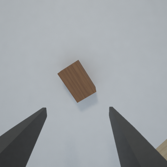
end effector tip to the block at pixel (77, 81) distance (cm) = 6
